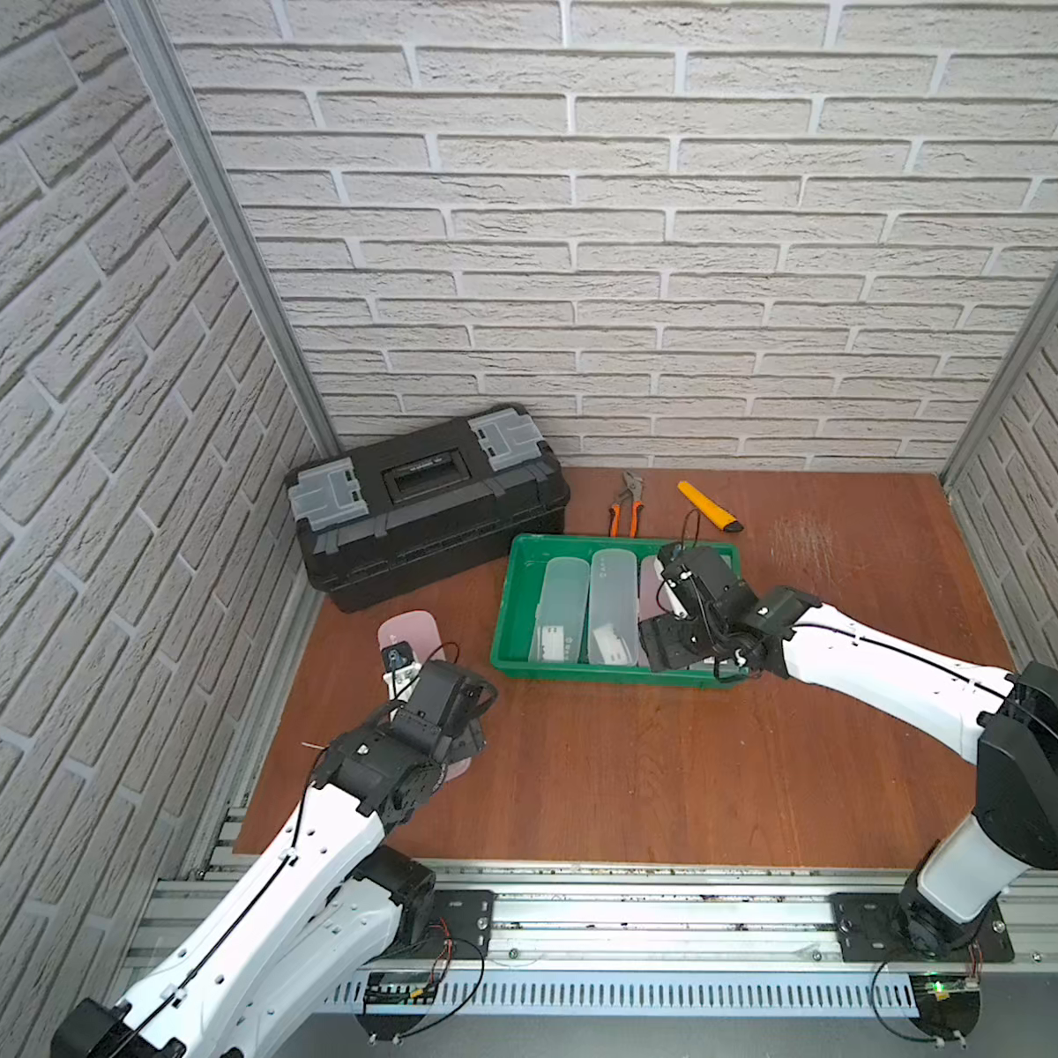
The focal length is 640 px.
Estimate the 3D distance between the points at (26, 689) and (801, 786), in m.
0.875
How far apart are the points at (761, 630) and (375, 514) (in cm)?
59.8
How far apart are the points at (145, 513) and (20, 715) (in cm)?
24.6
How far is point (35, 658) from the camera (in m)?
0.605
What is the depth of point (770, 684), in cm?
96.1
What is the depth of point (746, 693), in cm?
94.9
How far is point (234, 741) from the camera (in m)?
0.946
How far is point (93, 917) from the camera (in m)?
0.684
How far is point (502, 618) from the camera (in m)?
0.955
